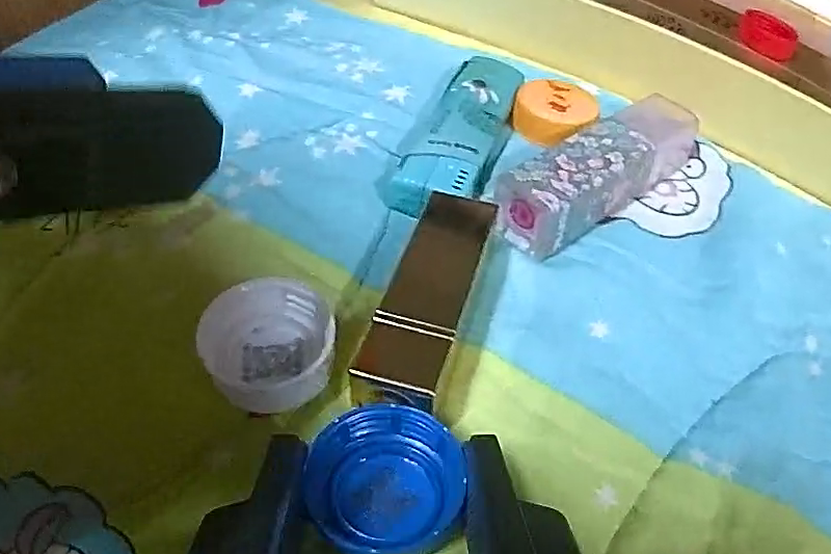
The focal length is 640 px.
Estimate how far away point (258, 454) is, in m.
0.131
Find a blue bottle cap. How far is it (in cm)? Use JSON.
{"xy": [383, 494], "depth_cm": 11.1}
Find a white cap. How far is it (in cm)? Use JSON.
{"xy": [267, 343], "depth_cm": 14.2}
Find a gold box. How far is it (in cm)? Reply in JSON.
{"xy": [428, 299], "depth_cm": 13.8}
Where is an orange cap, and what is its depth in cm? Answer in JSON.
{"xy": [555, 109], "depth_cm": 20.1}
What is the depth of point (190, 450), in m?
0.131
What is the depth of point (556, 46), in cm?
22.9
